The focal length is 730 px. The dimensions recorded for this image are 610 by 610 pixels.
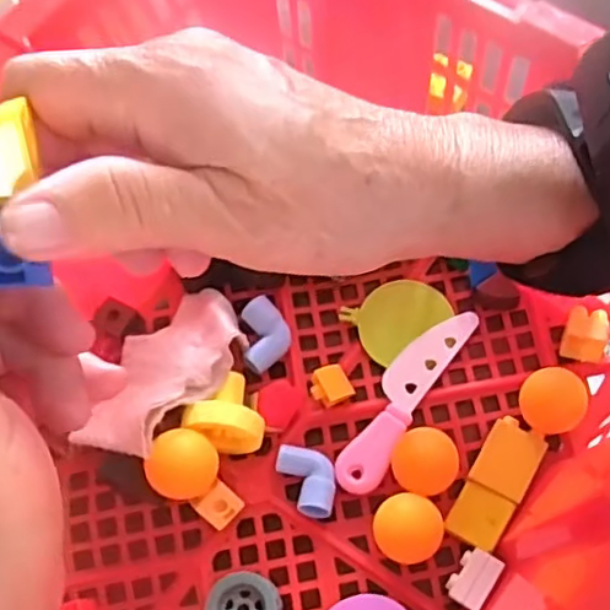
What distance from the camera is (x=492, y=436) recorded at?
1.279ft

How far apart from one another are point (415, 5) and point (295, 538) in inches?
10.83

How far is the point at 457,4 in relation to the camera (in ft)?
1.126

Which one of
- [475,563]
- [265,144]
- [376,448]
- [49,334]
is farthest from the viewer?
[376,448]

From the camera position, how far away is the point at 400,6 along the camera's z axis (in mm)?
363

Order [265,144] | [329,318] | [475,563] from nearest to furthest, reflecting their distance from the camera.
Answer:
1. [265,144]
2. [475,563]
3. [329,318]

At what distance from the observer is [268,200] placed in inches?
7.48

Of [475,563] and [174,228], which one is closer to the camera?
[174,228]

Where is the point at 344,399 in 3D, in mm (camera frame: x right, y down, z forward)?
(24, 56, 427)

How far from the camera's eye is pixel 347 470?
1.315ft

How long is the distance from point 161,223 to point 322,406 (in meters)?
0.254

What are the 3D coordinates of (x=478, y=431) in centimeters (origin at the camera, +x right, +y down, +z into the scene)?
(10.0, 7.3, 40.7)

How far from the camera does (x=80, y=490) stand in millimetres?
423

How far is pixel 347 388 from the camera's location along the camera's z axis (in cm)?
43.0

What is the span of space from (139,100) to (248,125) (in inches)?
1.07

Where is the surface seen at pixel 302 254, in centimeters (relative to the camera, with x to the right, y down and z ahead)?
(0.0, -1.2, 19.6)

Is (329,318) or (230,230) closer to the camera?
(230,230)

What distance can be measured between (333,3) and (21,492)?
0.290 m

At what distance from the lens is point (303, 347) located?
0.447 meters

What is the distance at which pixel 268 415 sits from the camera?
42.2cm

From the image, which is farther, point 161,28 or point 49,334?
point 161,28

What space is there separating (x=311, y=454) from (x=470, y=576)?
10.9 cm

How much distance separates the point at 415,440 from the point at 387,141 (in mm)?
227
